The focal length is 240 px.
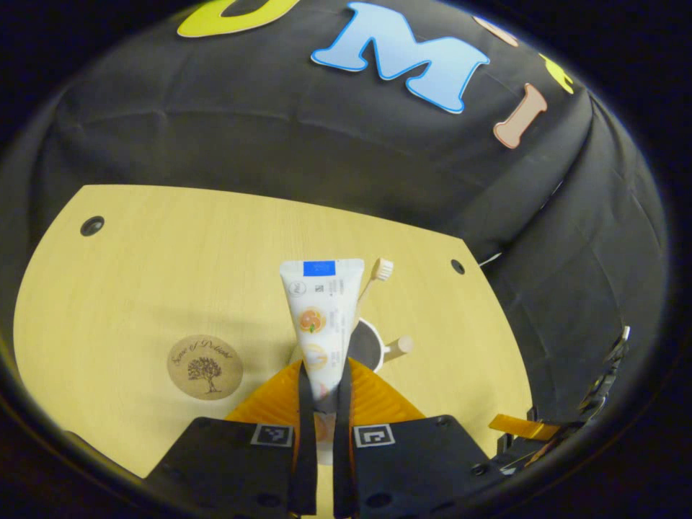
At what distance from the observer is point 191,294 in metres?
0.259

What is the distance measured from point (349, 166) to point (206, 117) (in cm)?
36.0

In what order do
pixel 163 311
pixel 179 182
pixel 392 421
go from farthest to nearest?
pixel 179 182, pixel 163 311, pixel 392 421

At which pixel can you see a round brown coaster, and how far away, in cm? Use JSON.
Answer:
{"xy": [205, 366], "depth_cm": 21.4}

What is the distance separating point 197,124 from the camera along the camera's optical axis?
331mm

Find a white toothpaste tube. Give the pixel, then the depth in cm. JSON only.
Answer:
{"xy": [322, 310], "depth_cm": 9.2}

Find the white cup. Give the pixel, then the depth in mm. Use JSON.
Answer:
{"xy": [369, 344], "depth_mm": 257}

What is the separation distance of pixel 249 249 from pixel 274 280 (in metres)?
0.074

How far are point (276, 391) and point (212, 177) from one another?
0.551m

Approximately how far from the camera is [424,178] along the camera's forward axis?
0.521 metres

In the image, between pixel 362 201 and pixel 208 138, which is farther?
pixel 362 201

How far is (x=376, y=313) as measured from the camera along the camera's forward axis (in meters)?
0.355

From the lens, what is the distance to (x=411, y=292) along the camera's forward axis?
0.413m

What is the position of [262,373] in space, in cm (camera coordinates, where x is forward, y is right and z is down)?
(24.1, -10.2, 16.1)

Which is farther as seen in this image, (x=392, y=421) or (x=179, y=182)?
(x=179, y=182)

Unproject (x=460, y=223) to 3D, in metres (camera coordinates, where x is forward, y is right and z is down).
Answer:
(0.639, 0.352, -0.124)

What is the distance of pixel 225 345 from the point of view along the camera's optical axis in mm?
241

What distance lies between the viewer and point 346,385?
101 millimetres

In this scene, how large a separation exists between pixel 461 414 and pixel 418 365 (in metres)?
0.176

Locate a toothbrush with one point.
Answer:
[382, 269]

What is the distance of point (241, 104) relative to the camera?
1.109ft
